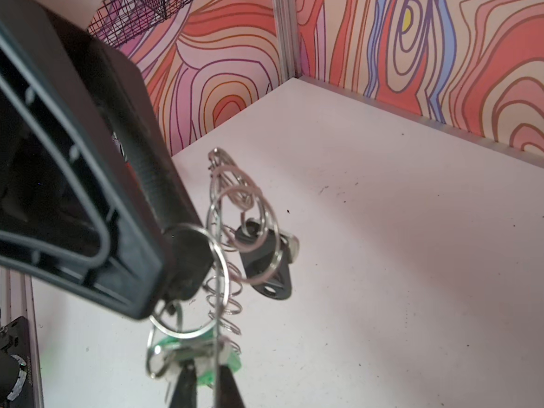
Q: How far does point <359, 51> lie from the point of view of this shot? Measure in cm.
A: 67.5 cm
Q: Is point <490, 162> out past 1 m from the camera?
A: No
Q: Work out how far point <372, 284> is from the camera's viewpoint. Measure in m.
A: 0.422 m
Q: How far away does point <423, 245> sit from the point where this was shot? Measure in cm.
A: 45.1 cm
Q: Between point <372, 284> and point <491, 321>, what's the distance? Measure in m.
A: 0.111 m
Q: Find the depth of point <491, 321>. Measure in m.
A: 0.383 m
